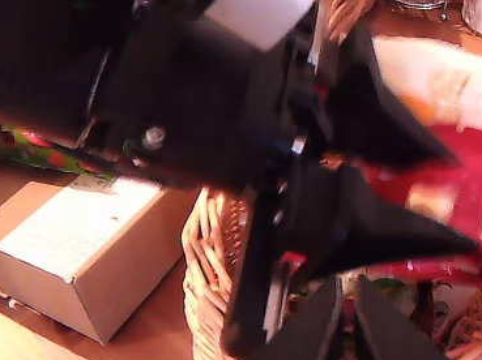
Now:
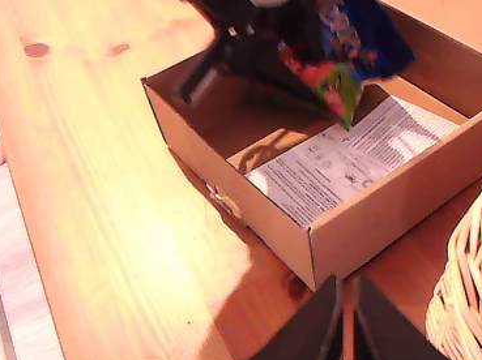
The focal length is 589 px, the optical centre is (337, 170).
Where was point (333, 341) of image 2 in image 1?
on the gripper
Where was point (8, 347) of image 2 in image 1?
out of view
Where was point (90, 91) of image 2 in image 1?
out of view
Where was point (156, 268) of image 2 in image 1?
out of view
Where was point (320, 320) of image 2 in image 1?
on the gripper
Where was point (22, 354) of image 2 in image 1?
out of view
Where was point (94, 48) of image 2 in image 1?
out of view
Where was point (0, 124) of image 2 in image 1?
out of view
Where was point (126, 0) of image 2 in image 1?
out of view
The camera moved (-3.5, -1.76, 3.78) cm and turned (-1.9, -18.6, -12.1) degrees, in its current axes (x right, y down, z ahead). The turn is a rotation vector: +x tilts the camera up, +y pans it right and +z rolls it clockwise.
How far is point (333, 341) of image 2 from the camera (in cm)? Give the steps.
Same point in image 1: it moves with the camera, so can't triangulate
Estimated depth: about 10.5 cm
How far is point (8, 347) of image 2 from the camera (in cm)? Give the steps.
Same point in image 1: out of view, so can't triangulate
Estimated depth: about 36.4 cm
